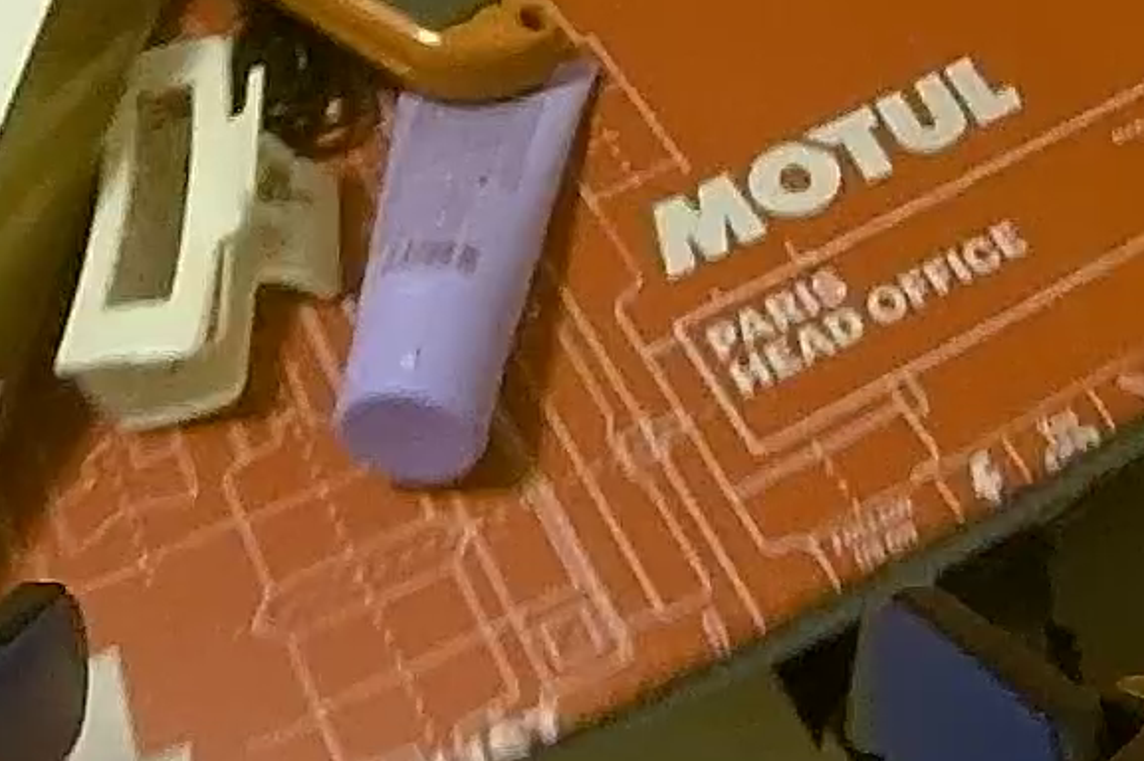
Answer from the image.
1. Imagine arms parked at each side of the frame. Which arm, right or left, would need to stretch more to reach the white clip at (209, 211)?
right
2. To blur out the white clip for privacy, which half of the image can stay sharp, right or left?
right
